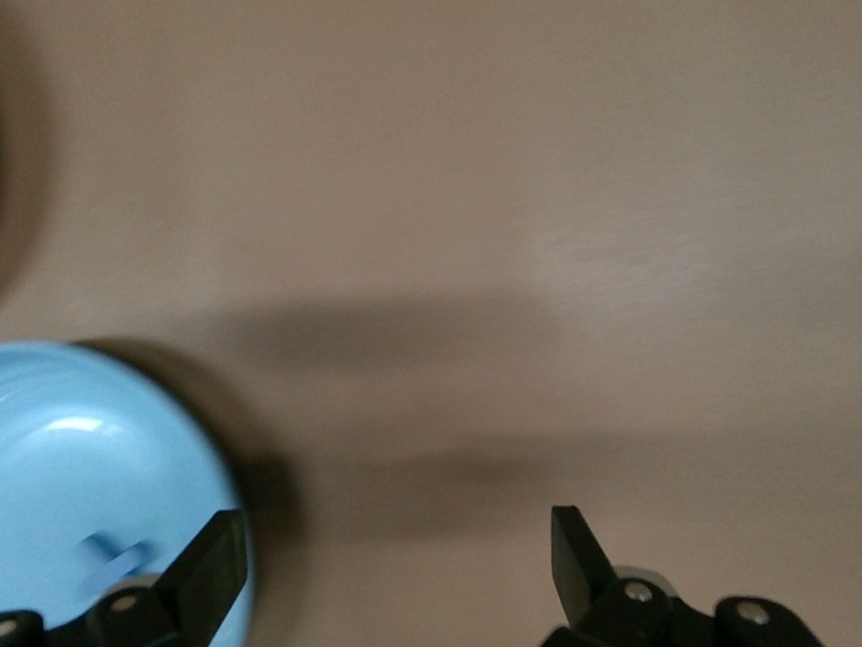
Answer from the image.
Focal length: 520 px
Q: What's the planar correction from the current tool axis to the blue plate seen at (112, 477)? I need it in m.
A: left by 0.14, down by 0.02
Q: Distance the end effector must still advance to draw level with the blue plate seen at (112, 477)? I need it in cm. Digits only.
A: 8
